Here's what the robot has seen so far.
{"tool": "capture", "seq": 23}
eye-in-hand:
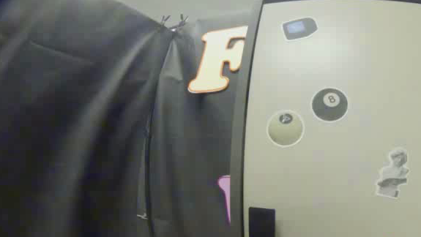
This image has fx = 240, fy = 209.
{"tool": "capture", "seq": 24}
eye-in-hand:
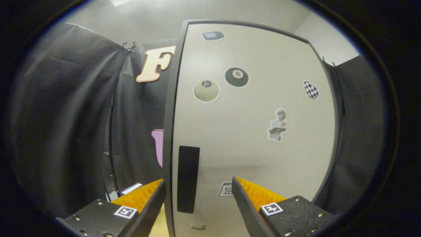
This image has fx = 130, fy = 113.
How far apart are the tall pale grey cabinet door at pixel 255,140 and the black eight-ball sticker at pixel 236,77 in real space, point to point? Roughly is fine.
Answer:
0.12 m.
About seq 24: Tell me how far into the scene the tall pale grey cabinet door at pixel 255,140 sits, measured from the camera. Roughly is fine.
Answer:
0.18 m.
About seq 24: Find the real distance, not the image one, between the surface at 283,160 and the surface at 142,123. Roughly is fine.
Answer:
0.67 m.
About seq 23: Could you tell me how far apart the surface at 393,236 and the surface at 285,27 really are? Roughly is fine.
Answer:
0.33 m.
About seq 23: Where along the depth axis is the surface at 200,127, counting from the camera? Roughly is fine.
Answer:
0.83 m.
